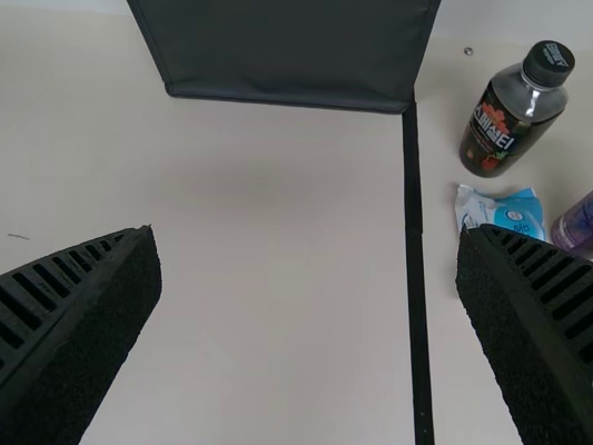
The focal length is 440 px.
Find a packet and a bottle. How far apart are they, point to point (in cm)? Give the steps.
Packet: pixel (515, 213), depth ~ 42.7 cm
Bottle: pixel (523, 99), depth ~ 40.1 cm
Offset in the image plane ~ 10.5 cm
Depth offset = 42.7 - 40.1 = 2.6 cm
Distance = sqrt(offset in the image plane**2 + depth offset**2) = sqrt(10.5**2 + 2.6**2) = 10.8 cm
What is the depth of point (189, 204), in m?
0.464
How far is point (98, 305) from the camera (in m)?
0.083
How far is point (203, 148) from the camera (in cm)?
49.3
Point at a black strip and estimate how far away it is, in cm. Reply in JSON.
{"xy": [409, 120], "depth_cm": 53.7}
